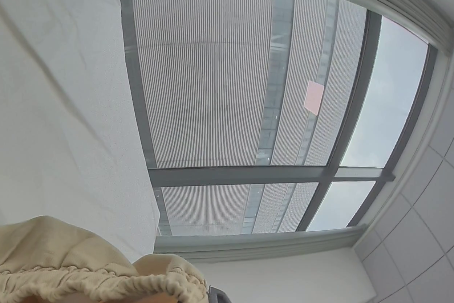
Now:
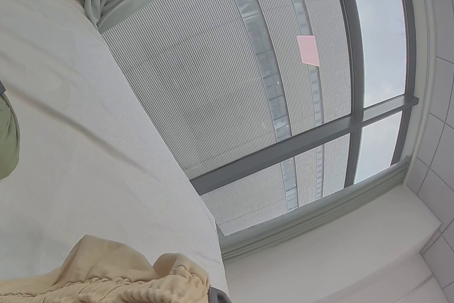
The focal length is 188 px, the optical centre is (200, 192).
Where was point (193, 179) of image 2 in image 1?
[153, 169]
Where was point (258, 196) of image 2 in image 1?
[212, 210]
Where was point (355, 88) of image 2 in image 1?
[337, 145]
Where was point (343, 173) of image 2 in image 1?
[299, 217]
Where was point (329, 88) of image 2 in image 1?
[317, 134]
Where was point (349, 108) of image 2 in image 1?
[326, 160]
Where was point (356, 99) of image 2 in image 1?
[335, 155]
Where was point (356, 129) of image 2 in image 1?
[325, 181]
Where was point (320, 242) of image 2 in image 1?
[257, 274]
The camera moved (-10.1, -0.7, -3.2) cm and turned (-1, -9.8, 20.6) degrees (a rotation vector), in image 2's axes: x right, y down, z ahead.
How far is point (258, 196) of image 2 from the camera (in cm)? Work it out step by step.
In image 1: (212, 210)
Lens distortion: small
Without the rotation = (212, 210) rotated by (1, 9.8, -20.6) degrees = (249, 196)
Parallax in x = 249 - 258 = -9 px, too small to triangulate
Depth by eye ≈ 173.7 cm
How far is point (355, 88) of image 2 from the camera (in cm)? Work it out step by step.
In image 1: (337, 145)
Lens distortion: too large to triangulate
Depth by eye ≈ 118.3 cm
